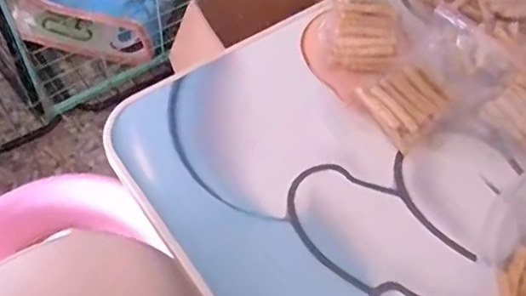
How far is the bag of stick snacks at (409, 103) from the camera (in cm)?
39.0
